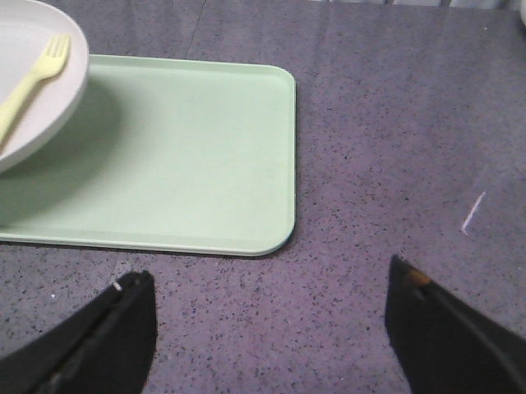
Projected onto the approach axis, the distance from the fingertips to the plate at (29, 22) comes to 32.1cm.
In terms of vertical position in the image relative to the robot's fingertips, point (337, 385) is further down.
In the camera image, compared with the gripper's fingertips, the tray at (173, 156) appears higher.
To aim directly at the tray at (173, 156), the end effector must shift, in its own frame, down.
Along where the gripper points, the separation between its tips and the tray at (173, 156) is 26.7cm.
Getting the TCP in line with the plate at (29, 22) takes 22.6cm to the left and 8.2cm up.
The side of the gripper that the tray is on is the left.
